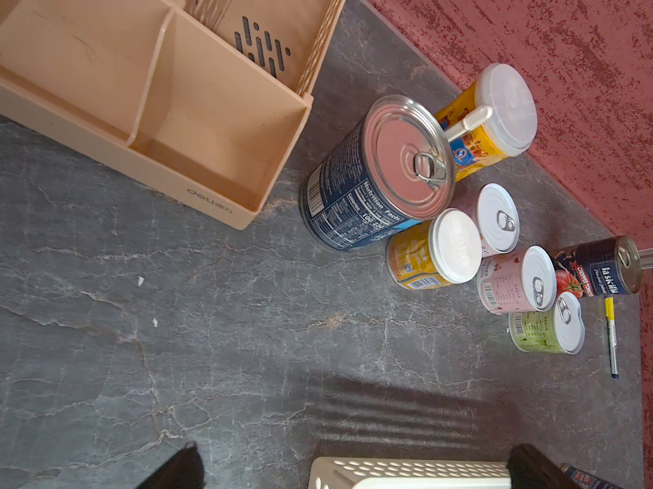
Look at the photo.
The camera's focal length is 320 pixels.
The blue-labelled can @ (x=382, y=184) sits 21 cm from the camera.
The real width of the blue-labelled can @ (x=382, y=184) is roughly 8 cm.
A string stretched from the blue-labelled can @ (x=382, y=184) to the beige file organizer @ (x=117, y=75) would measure 18 cm.
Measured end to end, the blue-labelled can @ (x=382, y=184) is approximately 13 cm.
